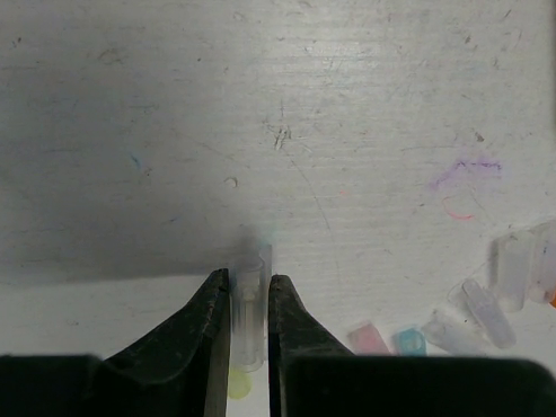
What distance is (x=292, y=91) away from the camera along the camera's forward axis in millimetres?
122

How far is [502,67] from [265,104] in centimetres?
7.1

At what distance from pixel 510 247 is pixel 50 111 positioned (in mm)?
172

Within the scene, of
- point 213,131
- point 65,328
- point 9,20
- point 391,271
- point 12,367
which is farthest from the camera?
point 391,271

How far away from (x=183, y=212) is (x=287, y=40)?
0.059m

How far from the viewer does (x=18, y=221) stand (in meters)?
0.126

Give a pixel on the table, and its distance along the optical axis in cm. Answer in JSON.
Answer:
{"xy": [86, 96], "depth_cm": 11.0}

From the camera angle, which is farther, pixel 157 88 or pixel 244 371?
pixel 244 371

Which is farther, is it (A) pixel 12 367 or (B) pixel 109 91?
(B) pixel 109 91

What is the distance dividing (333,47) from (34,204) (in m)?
0.093

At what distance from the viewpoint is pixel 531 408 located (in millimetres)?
31

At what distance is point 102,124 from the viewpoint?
0.116m

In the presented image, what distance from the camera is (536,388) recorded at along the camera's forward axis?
32 millimetres

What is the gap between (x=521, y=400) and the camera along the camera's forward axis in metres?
0.032

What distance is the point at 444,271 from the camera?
0.182 meters

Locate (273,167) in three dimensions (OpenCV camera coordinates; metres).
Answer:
(-0.001, -0.012, 0.135)

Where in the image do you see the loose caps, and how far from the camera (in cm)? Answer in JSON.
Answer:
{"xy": [531, 266], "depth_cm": 19.0}

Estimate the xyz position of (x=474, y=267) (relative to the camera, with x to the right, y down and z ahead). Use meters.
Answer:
(0.082, 0.025, 0.185)

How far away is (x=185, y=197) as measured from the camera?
0.134 metres
